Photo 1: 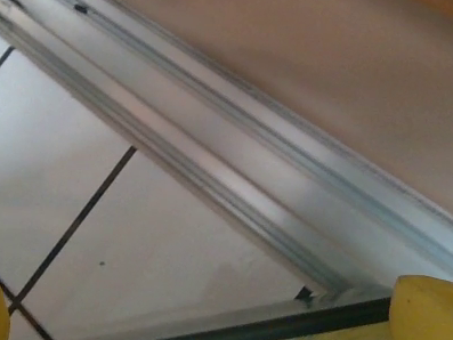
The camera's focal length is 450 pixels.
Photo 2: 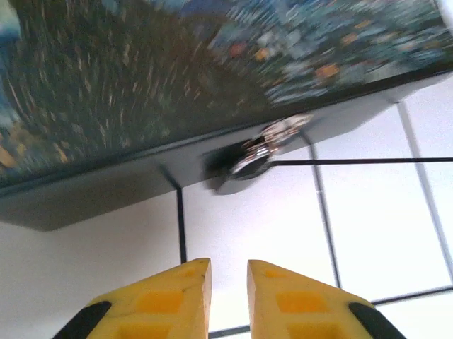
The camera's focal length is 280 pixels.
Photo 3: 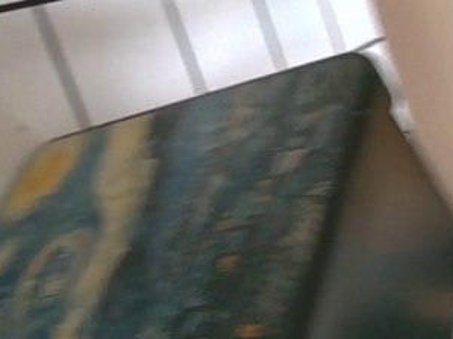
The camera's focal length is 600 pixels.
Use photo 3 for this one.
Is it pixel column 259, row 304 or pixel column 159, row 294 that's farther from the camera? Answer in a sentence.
Given pixel column 259, row 304 and pixel column 159, row 294, the farther one from the lens is pixel column 159, row 294.

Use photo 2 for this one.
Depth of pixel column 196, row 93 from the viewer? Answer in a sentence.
Along the camera's viewing axis, pixel column 196, row 93 is 9.8 cm out.

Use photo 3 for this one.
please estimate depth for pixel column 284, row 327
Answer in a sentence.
The camera's distance to pixel column 284, row 327 comes out to 13.2 cm.

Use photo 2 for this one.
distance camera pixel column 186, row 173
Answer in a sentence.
Pixel column 186, row 173 has a depth from the camera of 13.7 cm.

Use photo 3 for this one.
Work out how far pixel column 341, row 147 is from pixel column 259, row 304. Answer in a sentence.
From pixel column 341, row 147 to pixel column 259, row 304 it is 4.8 cm.

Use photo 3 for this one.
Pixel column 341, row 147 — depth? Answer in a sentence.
Along the camera's viewing axis, pixel column 341, row 147 is 16.1 cm out.

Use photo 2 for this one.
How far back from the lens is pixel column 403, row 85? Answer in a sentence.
The camera sees pixel column 403, row 85 at a depth of 12.9 cm.

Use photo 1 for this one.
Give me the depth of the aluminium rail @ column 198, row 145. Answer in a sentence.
The z-distance from the camera to the aluminium rail @ column 198, row 145 is 21.0 cm.

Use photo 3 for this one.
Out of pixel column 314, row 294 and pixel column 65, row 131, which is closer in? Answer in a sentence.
Pixel column 314, row 294 and pixel column 65, row 131 differ in depth, and the closer of them is pixel column 314, row 294.

